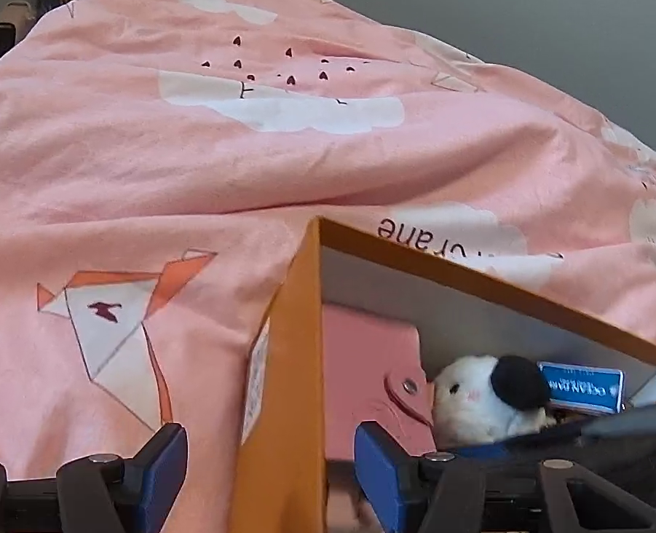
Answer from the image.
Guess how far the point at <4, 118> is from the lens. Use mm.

I'd say 320 mm.

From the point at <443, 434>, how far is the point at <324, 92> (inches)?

~15.6 in

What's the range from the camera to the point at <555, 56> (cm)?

Somewhere near 180.2 cm.

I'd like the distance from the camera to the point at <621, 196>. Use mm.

It's about 559 mm away.

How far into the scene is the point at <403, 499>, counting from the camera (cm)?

10.1 cm, roughly.

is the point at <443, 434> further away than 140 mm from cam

Yes

